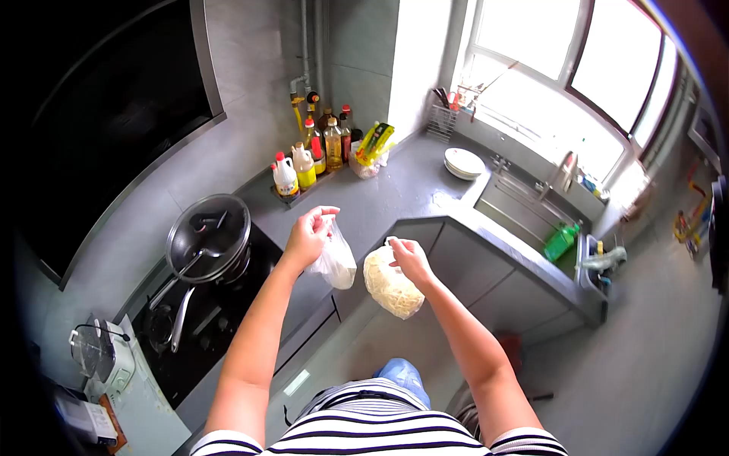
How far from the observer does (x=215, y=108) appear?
0.524m

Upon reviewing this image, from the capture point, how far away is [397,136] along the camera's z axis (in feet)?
3.825

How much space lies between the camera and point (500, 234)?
890 millimetres

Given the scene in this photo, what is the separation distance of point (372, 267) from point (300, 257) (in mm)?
262

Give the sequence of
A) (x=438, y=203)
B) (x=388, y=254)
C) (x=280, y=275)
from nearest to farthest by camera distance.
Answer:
(x=280, y=275) < (x=388, y=254) < (x=438, y=203)

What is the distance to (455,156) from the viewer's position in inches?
42.07

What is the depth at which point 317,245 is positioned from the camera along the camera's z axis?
0.388 m

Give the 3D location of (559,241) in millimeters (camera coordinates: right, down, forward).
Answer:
(1016, 27, 971)

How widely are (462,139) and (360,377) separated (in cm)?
176.7

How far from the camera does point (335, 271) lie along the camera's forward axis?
1.908 feet

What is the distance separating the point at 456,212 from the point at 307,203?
60.9 cm

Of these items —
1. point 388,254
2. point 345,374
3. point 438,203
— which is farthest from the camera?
point 345,374

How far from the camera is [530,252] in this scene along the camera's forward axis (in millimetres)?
847

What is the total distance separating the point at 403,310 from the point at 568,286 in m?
0.799

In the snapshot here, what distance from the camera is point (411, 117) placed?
113.9 centimetres

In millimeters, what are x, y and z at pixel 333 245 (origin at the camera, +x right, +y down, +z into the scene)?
(-91, 21, 543)

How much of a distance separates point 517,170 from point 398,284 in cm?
99.4

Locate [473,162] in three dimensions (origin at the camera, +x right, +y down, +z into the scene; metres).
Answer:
(0.507, -0.373, 1.063)

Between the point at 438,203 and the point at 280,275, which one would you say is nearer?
the point at 280,275

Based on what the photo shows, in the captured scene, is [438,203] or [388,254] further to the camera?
[438,203]

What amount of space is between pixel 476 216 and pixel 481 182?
25.1cm

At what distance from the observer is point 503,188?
1162 mm
